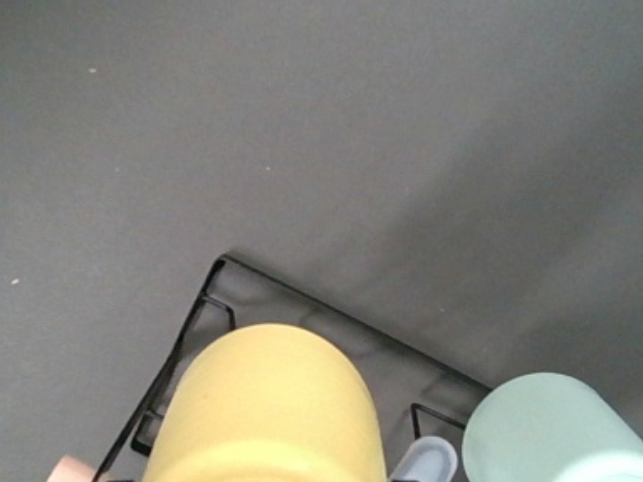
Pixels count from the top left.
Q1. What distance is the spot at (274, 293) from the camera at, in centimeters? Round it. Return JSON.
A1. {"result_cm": 38}

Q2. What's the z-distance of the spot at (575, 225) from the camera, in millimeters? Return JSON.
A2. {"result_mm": 388}

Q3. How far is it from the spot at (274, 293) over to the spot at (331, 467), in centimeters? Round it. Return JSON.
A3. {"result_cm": 25}

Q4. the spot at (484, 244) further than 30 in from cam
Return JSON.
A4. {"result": false}

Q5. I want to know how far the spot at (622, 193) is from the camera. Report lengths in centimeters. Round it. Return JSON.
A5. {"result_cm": 39}

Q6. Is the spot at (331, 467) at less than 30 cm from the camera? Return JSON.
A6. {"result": true}

